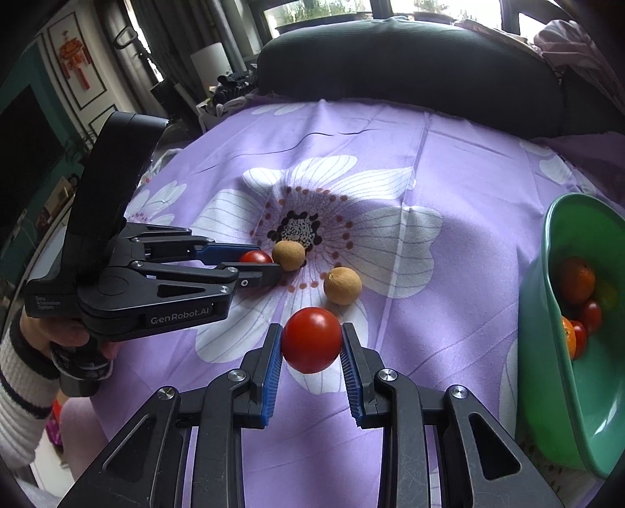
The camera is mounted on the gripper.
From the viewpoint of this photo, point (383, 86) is 14.8 inches away.
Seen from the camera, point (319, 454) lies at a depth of 4.3 inches.
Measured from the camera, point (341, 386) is 5.3 inches away.
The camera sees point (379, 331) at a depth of 6.0 inches.
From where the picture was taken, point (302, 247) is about 7.7 inches away.
